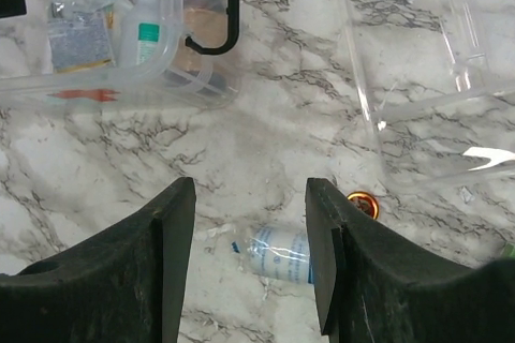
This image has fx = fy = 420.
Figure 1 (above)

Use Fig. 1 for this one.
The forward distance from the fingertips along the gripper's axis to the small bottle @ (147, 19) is 19.8 cm.
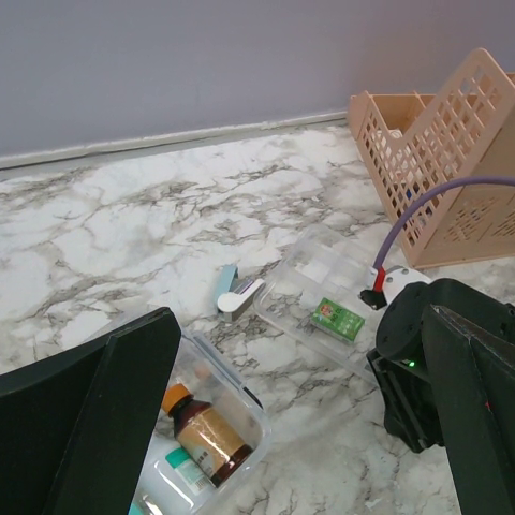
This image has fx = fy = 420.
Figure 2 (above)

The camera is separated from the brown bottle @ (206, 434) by 37.7 cm.
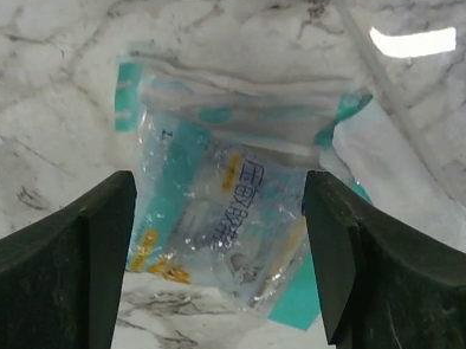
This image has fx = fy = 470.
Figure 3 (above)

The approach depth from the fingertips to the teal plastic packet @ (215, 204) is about 0.8 cm.
